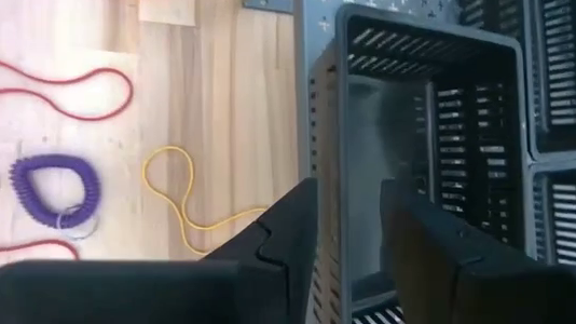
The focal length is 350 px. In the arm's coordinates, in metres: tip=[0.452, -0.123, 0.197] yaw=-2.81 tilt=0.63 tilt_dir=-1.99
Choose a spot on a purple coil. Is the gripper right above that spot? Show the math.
Purple coil: at (58, 161)
Where the gripper would land: (225, 172)
Offset right in the picture ≈ -0.115 m
Offset up in the picture ≈ 0.009 m
Picture right, in the arm's axes = (cos(yaw), sin(yaw)) = (cos(-2.81), sin(-2.81)) = (-0.946, -0.326)
Picture up, in the arm's axes = (-sin(yaw), cos(yaw)) = (0.326, -0.946)
Move = offset right × picture right + offset up × picture up = -0.115 × (-0.946, -0.326) + 0.009 × (0.326, -0.946) = (0.112, 0.029) m
Target = tip + move = (0.452, -0.123) + (0.112, 0.029) = (0.564, -0.094) m
Distance to move = √(0.112² + 0.029²) = 0.116 m
Lined up (within 0.02 m)? 0.116 ≥ 0.02, so no
